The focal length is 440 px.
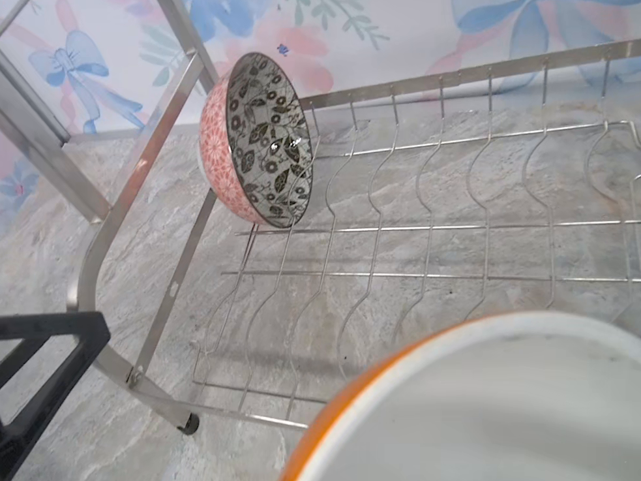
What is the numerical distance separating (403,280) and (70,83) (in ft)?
1.85

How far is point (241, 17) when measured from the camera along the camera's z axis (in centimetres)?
48.2

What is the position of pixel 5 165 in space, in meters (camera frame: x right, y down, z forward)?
(-0.501, -0.112, 0.650)

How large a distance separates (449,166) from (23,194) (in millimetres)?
660

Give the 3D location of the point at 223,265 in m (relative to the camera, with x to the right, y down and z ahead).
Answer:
(-0.096, 0.024, 0.412)

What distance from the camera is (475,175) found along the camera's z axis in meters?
0.39

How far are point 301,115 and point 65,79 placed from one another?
445 millimetres

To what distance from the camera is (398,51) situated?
0.47m

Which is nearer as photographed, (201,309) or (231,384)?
(231,384)

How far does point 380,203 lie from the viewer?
0.40m

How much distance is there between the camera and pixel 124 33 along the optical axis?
0.54 metres

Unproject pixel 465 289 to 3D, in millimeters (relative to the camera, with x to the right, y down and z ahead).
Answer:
(102, 35, 331)

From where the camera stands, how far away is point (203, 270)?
41.7cm

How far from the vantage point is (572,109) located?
0.41m

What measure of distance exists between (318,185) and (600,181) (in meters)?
0.22

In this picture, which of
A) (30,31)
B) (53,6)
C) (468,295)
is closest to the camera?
(468,295)

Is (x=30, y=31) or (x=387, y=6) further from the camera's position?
(x=30, y=31)

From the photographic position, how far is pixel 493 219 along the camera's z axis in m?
0.36

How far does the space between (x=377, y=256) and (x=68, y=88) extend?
0.55 meters

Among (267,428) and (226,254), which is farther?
(226,254)

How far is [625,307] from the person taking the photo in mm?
294

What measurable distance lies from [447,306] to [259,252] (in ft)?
0.57

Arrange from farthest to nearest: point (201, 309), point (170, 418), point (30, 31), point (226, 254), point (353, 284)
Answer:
point (30, 31)
point (226, 254)
point (201, 309)
point (353, 284)
point (170, 418)
